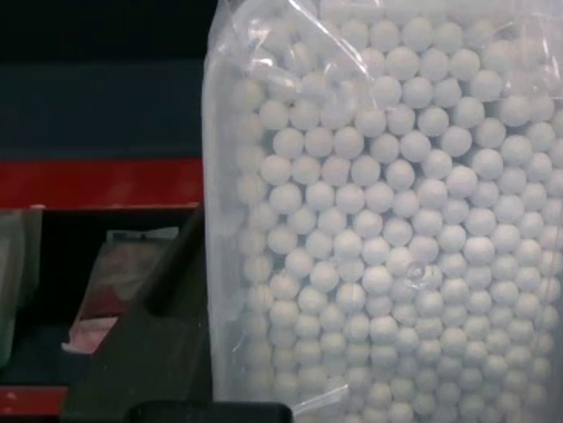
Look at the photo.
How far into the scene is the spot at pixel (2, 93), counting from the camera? 18.9 inches
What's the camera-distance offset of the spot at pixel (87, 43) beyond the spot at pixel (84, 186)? 10.2 inches
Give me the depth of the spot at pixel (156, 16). 24.4 inches
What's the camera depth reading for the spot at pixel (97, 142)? 16.0 inches
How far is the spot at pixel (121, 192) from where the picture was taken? 15.3 inches
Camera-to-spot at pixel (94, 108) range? 17.6 inches
